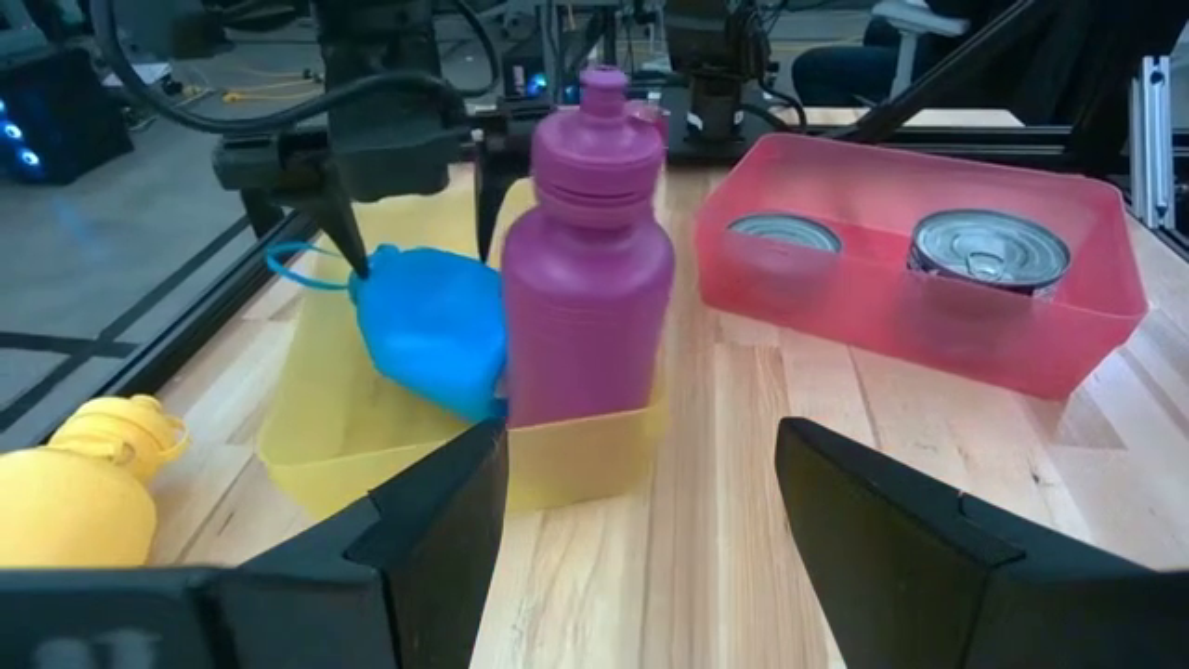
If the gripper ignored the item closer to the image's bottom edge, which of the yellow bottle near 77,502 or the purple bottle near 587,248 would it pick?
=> the purple bottle
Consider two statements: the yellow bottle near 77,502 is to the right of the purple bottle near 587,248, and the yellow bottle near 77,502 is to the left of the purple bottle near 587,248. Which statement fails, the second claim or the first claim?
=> the first claim
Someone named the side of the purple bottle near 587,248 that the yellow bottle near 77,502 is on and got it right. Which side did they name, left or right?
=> left
